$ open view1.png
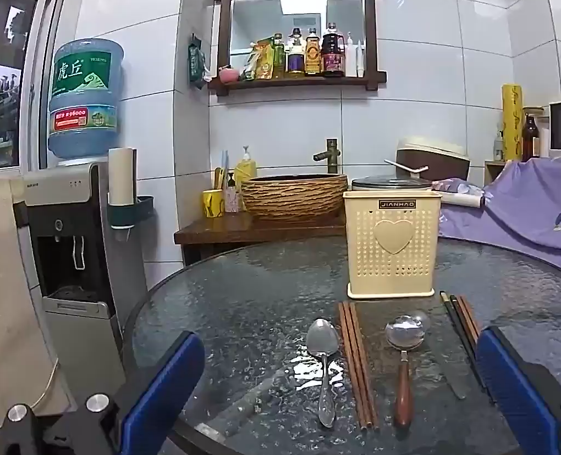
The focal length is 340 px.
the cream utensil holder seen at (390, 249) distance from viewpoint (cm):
46.8
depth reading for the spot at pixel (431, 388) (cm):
26.7
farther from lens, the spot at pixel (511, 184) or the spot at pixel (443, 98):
spot at pixel (443, 98)
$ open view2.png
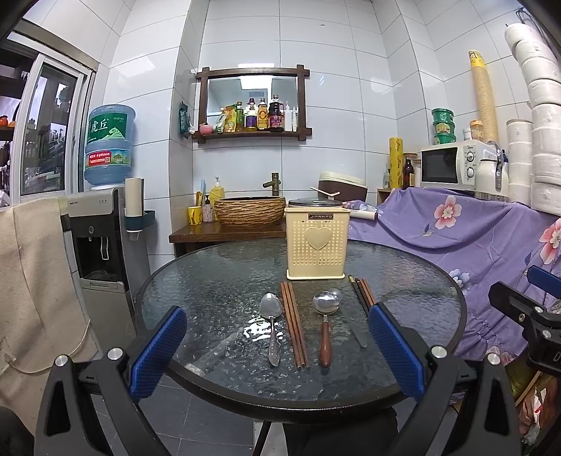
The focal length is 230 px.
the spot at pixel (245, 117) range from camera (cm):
131.1
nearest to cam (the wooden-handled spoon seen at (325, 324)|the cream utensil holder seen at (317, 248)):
wooden-handled spoon
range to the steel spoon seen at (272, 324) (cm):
32.5
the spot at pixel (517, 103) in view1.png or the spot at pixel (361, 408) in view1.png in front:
spot at pixel (361, 408) in view1.png
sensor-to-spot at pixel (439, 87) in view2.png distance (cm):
106.1
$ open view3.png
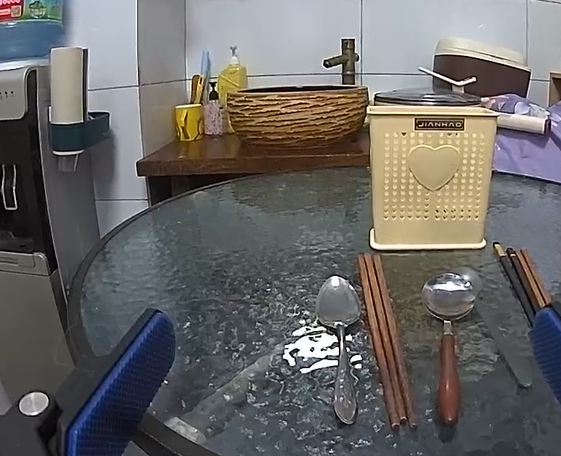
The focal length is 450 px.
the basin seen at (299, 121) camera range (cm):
103.6
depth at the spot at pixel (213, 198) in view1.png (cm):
134.4
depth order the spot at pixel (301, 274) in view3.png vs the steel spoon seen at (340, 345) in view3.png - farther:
spot at pixel (301, 274) in view3.png
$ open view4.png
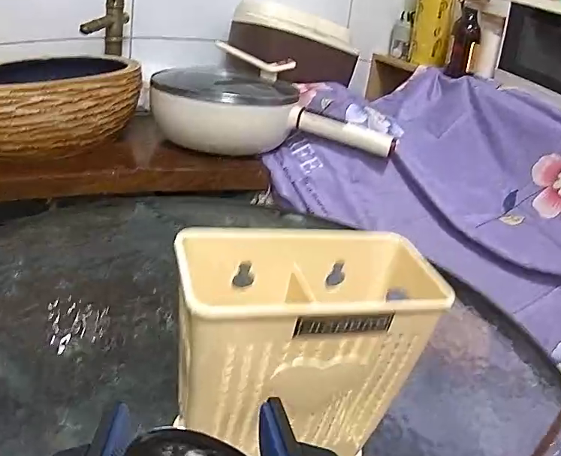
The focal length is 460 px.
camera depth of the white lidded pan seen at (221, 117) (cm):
76.0
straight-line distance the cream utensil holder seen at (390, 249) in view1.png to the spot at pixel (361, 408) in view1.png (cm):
26.5
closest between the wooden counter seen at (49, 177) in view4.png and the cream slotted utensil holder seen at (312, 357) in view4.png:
cream slotted utensil holder
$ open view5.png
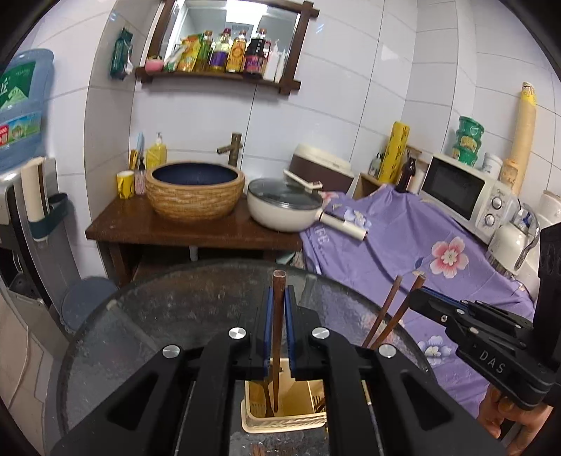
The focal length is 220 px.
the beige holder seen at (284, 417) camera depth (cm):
14.7
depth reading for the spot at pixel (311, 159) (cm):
86.0
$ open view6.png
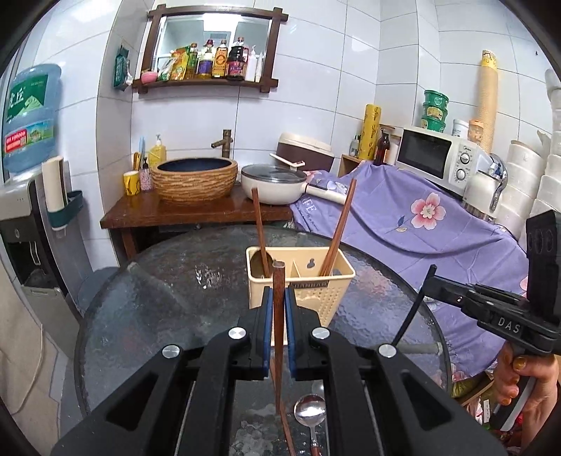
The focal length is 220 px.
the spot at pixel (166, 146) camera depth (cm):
97.5
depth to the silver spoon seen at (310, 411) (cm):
21.4
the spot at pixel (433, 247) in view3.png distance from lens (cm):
48.5
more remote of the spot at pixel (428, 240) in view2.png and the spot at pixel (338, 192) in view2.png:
spot at pixel (338, 192) in view2.png
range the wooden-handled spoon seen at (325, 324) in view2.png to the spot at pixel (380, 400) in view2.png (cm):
15.1
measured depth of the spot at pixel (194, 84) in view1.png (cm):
118.4
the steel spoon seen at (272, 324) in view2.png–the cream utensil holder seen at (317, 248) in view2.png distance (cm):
21.4
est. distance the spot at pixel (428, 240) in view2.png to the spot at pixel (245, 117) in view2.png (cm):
124.4
